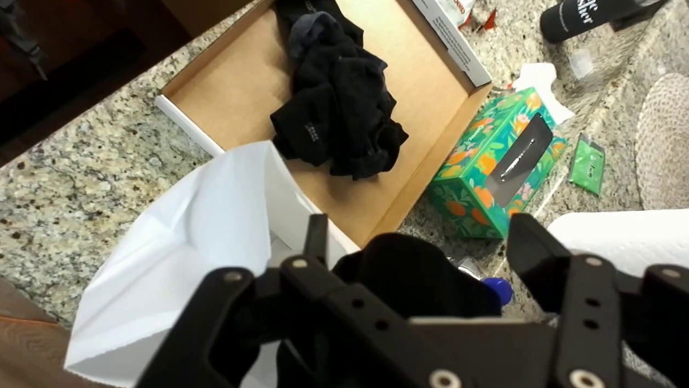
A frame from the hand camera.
sensor-to-point at (52, 181) distance (m) = 0.410
sensor-to-point at (76, 293) distance (m) = 0.413
estimated depth of the point at (49, 236) (m) = 0.406
nearest pick (the point at (411, 27), the point at (139, 149)) = point at (139, 149)
the point at (332, 25) minus the point at (347, 291) depth (m) = 0.430
d(the point at (76, 293), the point at (411, 27)) (m) = 0.570
